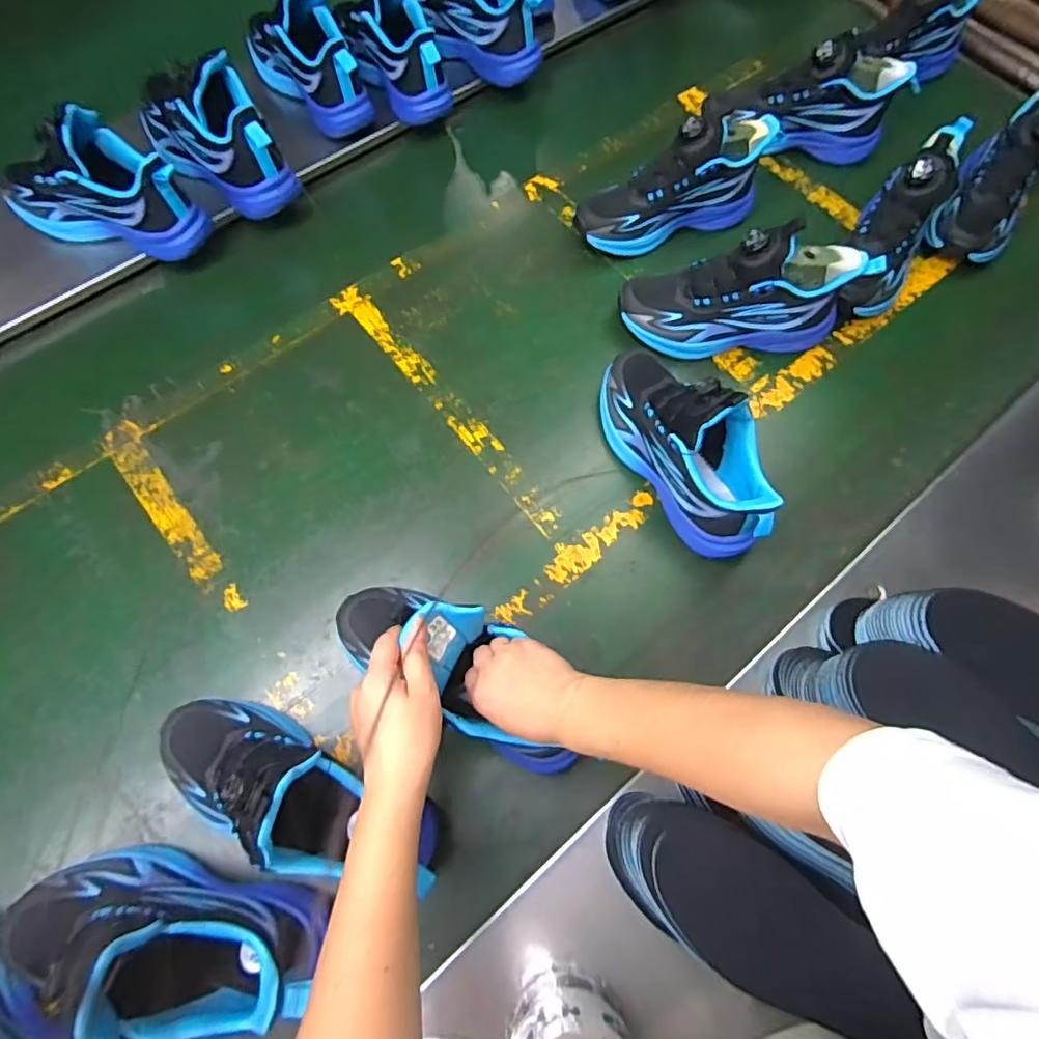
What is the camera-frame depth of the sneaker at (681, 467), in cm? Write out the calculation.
Opposite edges: (624, 353), (767, 536)
Physical size parallel to the image plane ≈ 22.6 cm
Apparent size = √((767 - 624)² + (536 - 353)²) = 232 px
Focal length ≈ 590 px
Depth = focal length × physical size / apparent size = 590 × 22.6 / 232 = 57.5 cm
